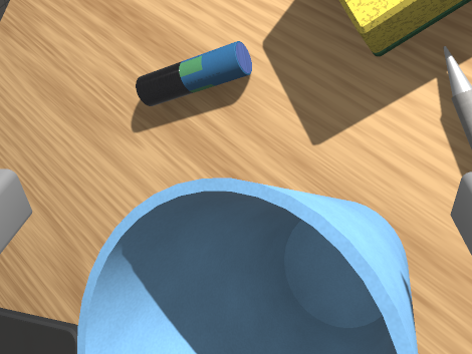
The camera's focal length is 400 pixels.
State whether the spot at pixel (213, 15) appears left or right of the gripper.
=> Left
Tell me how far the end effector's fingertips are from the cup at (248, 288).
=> 3.5 inches
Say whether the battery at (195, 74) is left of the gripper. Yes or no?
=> Yes
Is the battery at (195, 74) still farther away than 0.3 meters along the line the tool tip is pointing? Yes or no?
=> No
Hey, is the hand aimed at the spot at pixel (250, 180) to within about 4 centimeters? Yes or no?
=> No
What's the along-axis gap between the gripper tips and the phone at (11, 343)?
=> 3.0 inches
